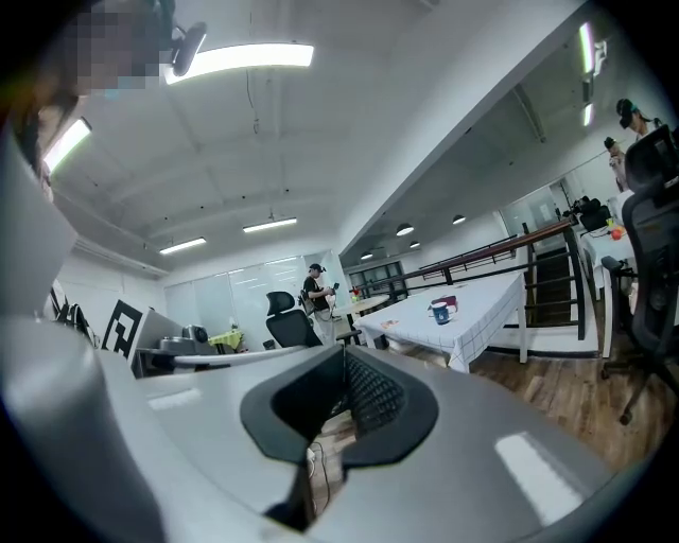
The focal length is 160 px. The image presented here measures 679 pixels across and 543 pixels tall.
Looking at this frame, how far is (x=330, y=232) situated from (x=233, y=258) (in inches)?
113.45

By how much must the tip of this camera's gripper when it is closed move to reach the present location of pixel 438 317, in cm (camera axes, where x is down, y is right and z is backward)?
(17.3, 45.0, -54.6)

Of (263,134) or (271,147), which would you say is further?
(271,147)

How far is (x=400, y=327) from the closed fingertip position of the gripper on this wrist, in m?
0.853

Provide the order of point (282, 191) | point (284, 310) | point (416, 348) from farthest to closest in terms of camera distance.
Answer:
point (282, 191)
point (416, 348)
point (284, 310)

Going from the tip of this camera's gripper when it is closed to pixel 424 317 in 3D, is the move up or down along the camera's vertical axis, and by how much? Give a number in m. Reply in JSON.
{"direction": "down", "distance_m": 0.232}

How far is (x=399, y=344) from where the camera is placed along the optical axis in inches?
86.07

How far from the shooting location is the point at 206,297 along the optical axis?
11.646 feet

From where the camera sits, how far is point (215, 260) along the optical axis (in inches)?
147.85

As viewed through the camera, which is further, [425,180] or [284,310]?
[425,180]

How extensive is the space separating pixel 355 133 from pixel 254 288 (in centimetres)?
430.7

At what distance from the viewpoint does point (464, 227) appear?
17.393 feet

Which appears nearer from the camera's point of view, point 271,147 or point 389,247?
point 271,147

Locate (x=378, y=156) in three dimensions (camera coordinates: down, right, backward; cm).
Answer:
(-175.7, 56.3, -217.6)

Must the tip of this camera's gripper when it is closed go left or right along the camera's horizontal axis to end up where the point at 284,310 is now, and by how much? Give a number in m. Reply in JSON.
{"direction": "left", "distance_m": 0.482}

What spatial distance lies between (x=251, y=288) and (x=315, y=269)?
257.4 centimetres

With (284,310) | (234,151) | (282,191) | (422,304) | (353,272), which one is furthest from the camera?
(353,272)

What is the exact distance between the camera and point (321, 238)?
4.689 m

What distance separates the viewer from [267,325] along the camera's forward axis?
3.188ft

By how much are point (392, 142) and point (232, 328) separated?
16.948 feet

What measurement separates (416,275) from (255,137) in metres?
3.380

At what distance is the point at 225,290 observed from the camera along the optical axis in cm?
374.7

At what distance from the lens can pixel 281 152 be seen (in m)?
2.496

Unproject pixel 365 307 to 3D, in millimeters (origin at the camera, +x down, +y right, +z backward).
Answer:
(531, 319, -2143)

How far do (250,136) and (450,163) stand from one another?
4530 mm

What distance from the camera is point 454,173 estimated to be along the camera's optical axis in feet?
11.964

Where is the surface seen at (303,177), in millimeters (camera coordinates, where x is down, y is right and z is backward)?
(-2064, -869, -3297)
